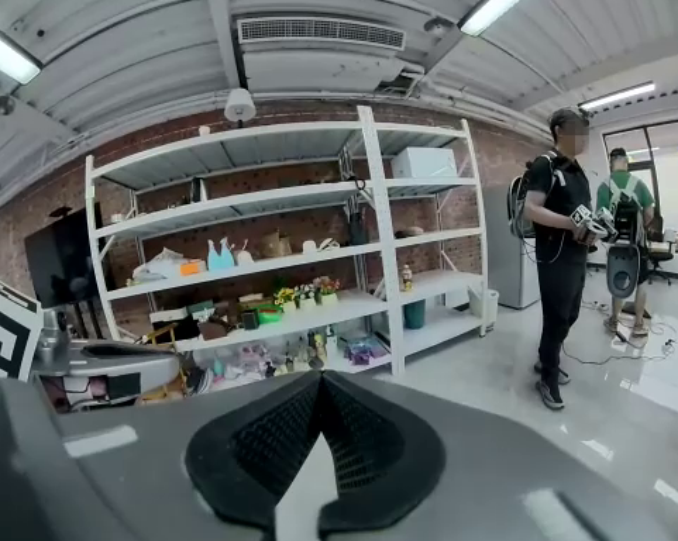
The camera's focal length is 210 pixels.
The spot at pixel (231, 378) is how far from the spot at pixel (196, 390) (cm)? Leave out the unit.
26.3
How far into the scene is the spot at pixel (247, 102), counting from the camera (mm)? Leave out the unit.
1071
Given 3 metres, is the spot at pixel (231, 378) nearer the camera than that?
yes
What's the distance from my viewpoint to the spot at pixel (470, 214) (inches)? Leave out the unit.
90.1
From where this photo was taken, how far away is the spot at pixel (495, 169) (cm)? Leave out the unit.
238.9
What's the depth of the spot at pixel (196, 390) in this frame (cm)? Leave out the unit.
114.3
